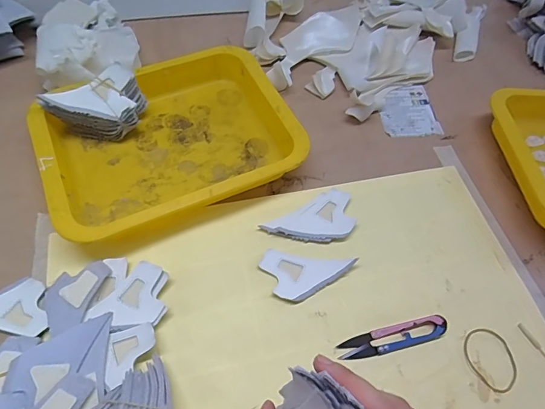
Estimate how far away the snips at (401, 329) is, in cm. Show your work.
Edge pixels: (338, 349), (446, 321)
Actual size ≈ 9.9 cm
Apparent size = √((446 - 338)² + (349 - 321)²) = 112 px
Focal length ≈ 400 px
Distance = focal length × actual size / apparent size = 400 × 9.9 / 112 = 35.4 cm
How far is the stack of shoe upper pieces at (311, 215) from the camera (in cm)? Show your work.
Edge pixels: (270, 232), (349, 193)
Actual size ≈ 9.1 cm
Apparent size = √((349 - 270)² + (232 - 193)²) = 88 px
Distance = focal length × actual size / apparent size = 400 × 9.1 / 88 = 41.4 cm
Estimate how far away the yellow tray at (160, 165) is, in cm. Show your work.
Edge pixels: (45, 201), (298, 119)
Actual size ≈ 28.6 cm
Apparent size = √((298 - 45)² + (201 - 119)²) = 266 px
Distance = focal length × actual size / apparent size = 400 × 28.6 / 266 = 43.0 cm
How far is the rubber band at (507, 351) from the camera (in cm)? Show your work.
Edge pixels: (470, 330), (510, 390)
Actual size ≈ 6.4 cm
Apparent size = √((510 - 470)² + (390 - 330)²) = 72 px
Distance = focal length × actual size / apparent size = 400 × 6.4 / 72 = 35.6 cm
